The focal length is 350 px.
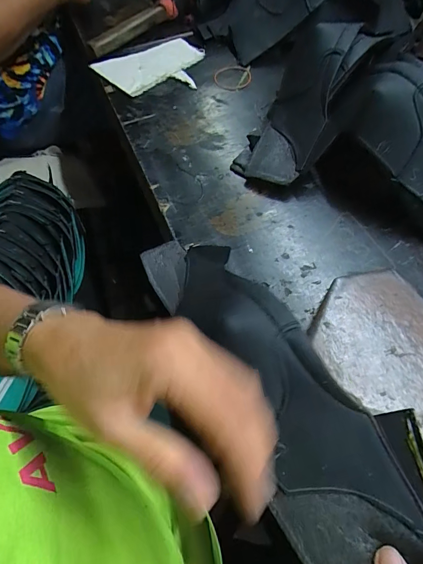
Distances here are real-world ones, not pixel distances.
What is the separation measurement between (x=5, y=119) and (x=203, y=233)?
0.613 metres

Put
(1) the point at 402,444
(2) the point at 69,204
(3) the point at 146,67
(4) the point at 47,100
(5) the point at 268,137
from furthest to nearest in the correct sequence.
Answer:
1. (4) the point at 47,100
2. (2) the point at 69,204
3. (3) the point at 146,67
4. (5) the point at 268,137
5. (1) the point at 402,444

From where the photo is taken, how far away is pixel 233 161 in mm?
463

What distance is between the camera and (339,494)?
216 mm

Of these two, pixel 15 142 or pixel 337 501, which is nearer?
pixel 337 501

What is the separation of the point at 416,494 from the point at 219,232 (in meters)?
0.304

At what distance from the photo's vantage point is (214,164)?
1.543ft

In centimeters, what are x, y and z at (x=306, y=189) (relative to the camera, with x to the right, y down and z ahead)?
(12.1, -11.7, 44.9)

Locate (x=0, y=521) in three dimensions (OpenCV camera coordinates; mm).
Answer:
(-108, 123, 181)

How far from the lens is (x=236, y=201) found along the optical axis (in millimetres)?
437

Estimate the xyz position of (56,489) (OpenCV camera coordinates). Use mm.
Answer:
(-94, 126, 216)

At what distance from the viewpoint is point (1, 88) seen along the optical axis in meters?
0.716

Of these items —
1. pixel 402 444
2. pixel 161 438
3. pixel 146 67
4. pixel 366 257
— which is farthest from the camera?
pixel 146 67

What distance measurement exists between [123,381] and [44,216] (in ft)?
1.690

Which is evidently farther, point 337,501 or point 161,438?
point 337,501

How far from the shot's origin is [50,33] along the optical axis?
716 millimetres

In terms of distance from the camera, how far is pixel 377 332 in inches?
13.32

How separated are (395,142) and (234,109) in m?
0.246

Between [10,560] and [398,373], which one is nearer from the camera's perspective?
[10,560]

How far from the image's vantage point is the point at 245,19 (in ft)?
1.756

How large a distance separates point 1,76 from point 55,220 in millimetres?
350

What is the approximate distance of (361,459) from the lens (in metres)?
0.216

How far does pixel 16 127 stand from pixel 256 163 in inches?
23.72
